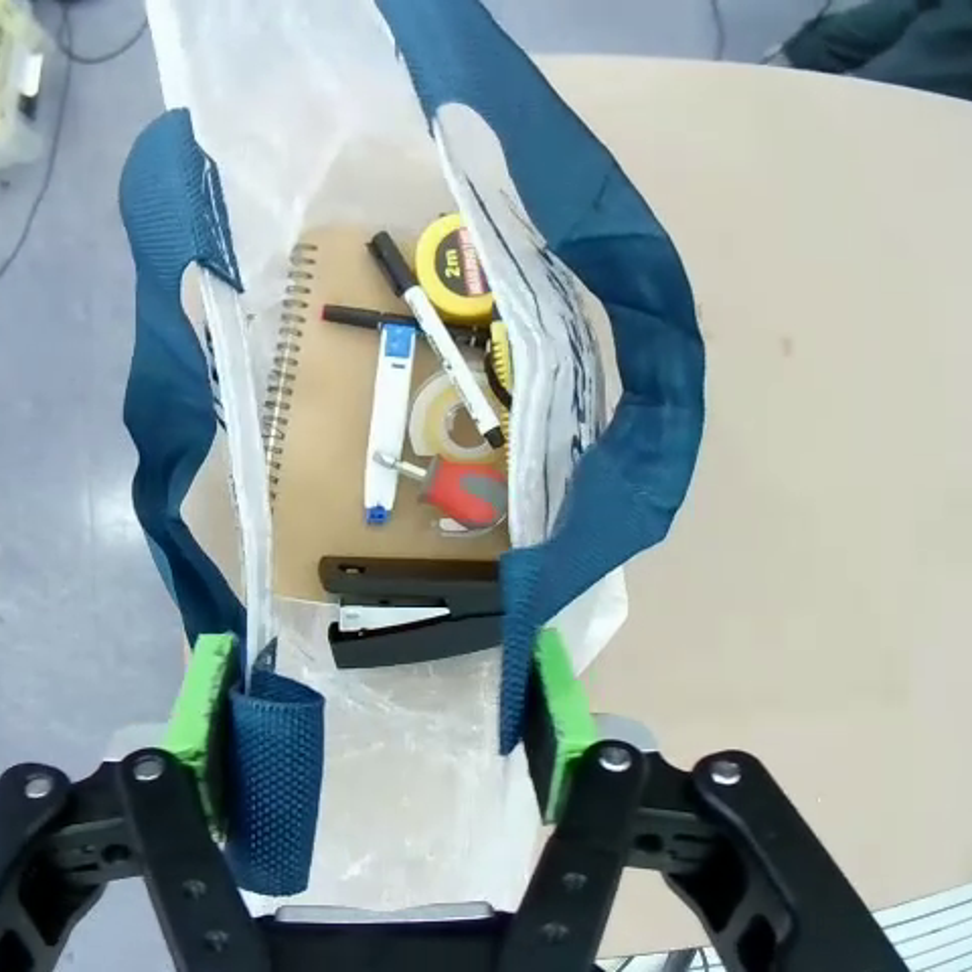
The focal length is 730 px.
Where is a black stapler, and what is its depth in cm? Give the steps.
Position in the image: (410, 612)
Edges: (410, 559), (410, 663)
Size in the image = 663 - 559 = 104 px
Real size ≈ 5.9 cm
Distance from the camera = focal length × real size / size in the image = 730 × 5.9 / 104 = 41.4 cm
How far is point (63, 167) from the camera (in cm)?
135.5
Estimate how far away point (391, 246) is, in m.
0.40
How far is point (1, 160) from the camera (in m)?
1.33
